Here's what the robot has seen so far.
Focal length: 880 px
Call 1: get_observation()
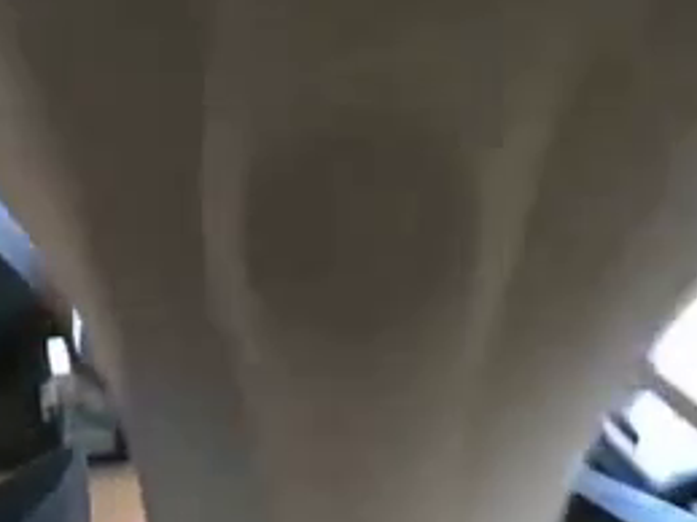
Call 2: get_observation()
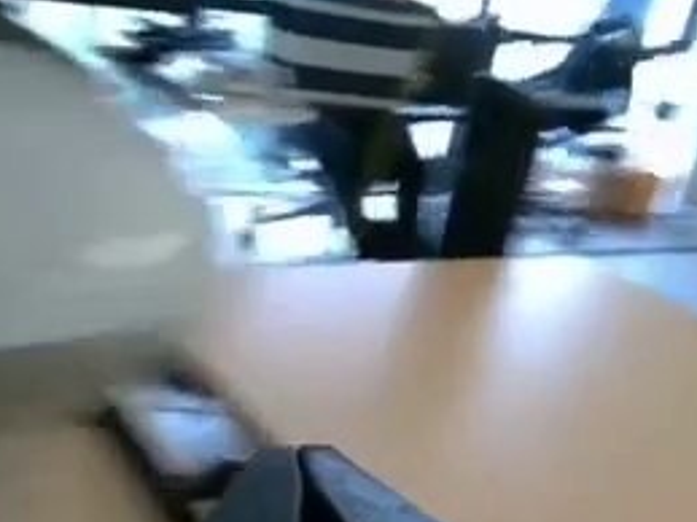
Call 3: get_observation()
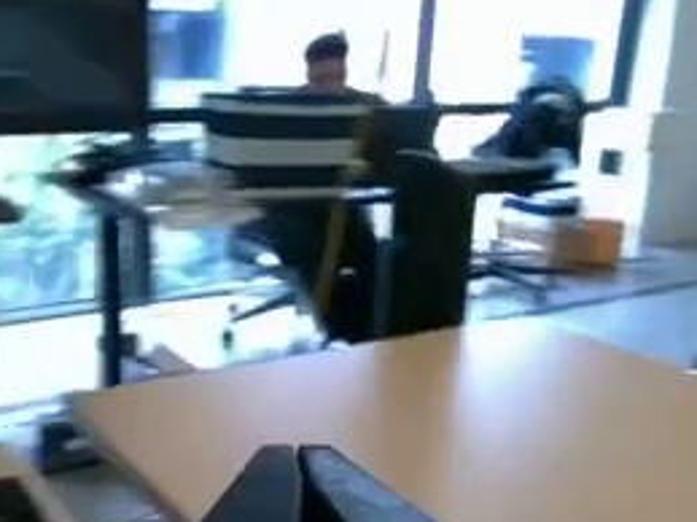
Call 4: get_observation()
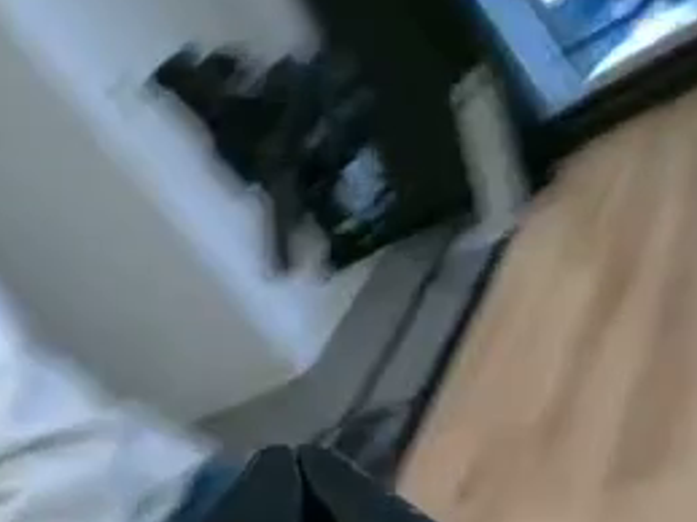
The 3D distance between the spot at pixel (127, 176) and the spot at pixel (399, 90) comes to 1908 millimeters.
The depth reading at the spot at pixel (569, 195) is 729 millimeters.
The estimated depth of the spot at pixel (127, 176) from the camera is 2632 millimeters.
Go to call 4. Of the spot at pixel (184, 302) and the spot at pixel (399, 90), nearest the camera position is the spot at pixel (399, 90).
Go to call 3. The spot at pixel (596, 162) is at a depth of 4239 millimeters.
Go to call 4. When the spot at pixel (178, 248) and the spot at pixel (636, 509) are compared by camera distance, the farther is the spot at pixel (178, 248).
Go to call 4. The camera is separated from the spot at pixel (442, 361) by 627 millimeters.
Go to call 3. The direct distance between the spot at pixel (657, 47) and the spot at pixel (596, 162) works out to 571 millimeters.
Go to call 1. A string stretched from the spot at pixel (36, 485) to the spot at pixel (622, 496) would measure 60 millimeters.
